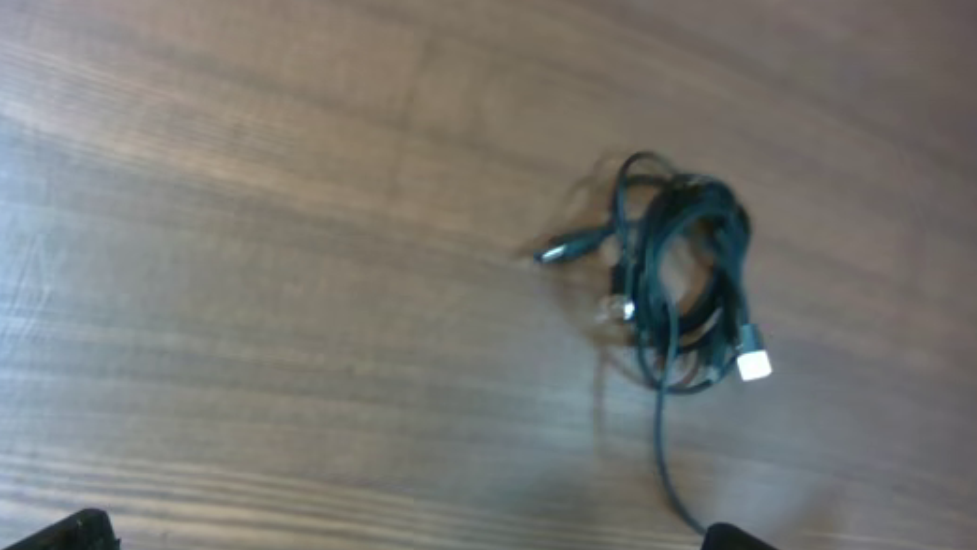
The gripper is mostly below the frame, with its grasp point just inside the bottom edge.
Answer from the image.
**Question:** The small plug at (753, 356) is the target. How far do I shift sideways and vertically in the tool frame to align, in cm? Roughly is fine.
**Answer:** 19 centimetres to the right, then 9 centimetres down

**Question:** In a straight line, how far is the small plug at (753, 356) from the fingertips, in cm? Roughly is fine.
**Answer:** approx 31 centimetres

